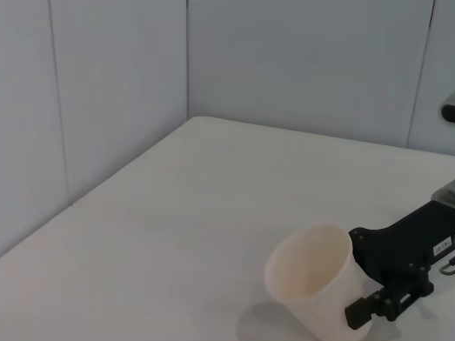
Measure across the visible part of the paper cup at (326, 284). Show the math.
Real span ≈ 6.7 cm
Opposite edges: (296, 318), (352, 256)
Apparent span = sqrt((352 - 296)^2 + (318 - 256)^2) = 84 px
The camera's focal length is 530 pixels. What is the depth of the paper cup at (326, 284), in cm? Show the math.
Distance = focal length * real span / apparent span = 530 * 6.7 / 84 = 42.3 cm
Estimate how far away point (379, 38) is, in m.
0.840
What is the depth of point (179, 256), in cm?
55.0
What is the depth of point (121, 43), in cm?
69.3
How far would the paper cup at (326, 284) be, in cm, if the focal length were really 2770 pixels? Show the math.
Distance = focal length * real span / apparent span = 2770 * 6.7 / 84 = 220.9 cm
